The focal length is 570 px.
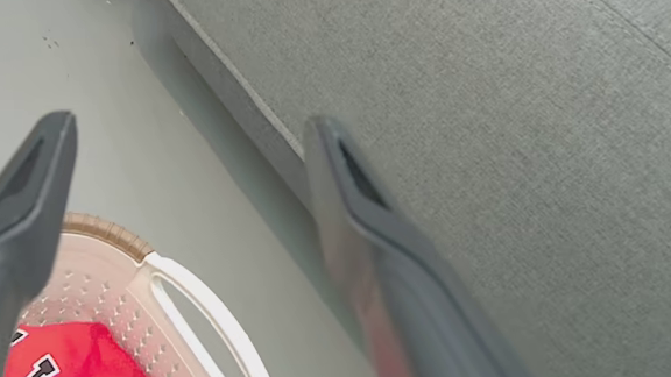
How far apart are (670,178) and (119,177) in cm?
39.5

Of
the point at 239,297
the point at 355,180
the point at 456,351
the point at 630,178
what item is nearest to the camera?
the point at 456,351

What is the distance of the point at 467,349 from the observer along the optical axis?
0.07 m

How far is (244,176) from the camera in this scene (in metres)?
0.57

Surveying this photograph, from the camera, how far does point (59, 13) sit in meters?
0.57

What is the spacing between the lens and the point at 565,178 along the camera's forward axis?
0.34 meters

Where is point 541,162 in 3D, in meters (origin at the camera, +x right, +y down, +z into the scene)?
(0.106, -0.016, 0.342)

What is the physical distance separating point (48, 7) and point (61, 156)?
0.59 meters

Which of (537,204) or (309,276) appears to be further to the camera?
(309,276)

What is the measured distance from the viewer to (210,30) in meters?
0.47

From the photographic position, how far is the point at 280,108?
453mm

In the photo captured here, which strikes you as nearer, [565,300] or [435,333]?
[435,333]

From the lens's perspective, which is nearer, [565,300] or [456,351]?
[456,351]

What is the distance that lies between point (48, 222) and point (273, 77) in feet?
1.23

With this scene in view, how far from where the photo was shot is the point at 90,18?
58.8cm

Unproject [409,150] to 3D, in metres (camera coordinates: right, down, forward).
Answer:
(0.045, -0.025, 0.387)

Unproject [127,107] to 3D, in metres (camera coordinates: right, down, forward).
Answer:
(-0.206, -0.080, 0.548)

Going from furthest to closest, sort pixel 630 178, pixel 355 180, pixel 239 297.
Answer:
pixel 239 297
pixel 630 178
pixel 355 180

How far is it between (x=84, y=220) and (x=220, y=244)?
219mm

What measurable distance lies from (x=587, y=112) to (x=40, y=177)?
30.1 cm

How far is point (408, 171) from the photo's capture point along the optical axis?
39.4 centimetres

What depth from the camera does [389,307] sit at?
3.19 inches

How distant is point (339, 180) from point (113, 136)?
47.9cm
